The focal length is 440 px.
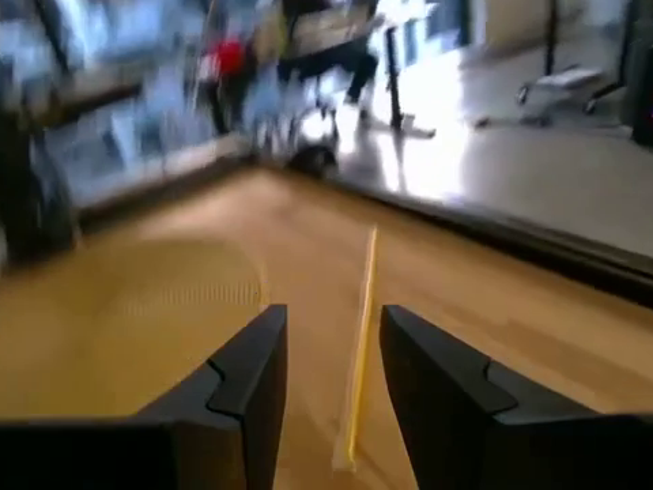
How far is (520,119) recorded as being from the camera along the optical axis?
2944 mm

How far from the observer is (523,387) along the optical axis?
0.068 meters

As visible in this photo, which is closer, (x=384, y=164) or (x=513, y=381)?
(x=513, y=381)

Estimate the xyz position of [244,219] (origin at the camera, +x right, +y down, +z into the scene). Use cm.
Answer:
(-10.2, -3.1, 53.9)

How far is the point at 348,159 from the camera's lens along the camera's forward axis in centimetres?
284.4

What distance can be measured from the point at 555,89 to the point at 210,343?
10.861 feet

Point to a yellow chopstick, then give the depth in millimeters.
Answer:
[358, 342], 339 millimeters

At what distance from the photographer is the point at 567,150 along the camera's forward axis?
2461 millimetres

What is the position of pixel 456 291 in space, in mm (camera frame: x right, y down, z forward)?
(106, 39, 373)

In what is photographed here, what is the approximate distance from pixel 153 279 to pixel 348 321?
21.8cm

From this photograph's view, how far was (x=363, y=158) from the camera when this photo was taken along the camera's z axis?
282.8cm

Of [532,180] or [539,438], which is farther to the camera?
[532,180]

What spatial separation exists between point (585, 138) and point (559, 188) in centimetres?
64.2

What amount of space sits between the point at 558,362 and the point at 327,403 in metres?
0.154

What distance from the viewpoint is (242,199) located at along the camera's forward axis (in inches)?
23.36

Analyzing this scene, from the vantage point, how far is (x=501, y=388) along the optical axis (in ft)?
0.220

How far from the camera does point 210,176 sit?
2.265 feet

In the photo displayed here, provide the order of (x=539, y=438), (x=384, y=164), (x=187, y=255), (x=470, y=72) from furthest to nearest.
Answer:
(x=470, y=72) → (x=384, y=164) → (x=187, y=255) → (x=539, y=438)
